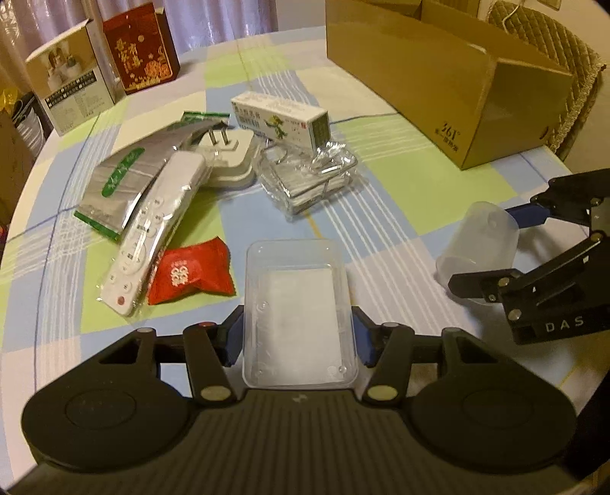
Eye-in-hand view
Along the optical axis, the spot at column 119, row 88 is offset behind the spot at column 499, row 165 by 0.147m.
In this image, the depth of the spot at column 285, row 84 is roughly 0.373m.
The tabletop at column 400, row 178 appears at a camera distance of 0.252m.
